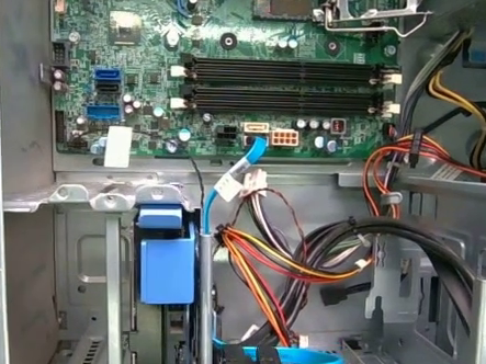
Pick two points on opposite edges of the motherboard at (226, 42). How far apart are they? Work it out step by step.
Real size ≈ 24.5 cm
Endpoints: (52, 39), (397, 45)
Size in the image = √((397 − 52)² + (45 − 39)²) = 345 px
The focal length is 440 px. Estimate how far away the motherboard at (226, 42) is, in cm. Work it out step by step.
Depth = focal length × real size ÷ size in the image = 440 × 24.5 ÷ 345 = 31.2 cm
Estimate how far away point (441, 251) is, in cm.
24.3
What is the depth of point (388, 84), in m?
0.315
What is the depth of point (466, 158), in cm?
34.1
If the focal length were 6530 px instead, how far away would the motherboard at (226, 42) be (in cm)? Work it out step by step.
Depth = focal length × real size ÷ size in the image = 6530 × 24.5 ÷ 345 = 463.7 cm
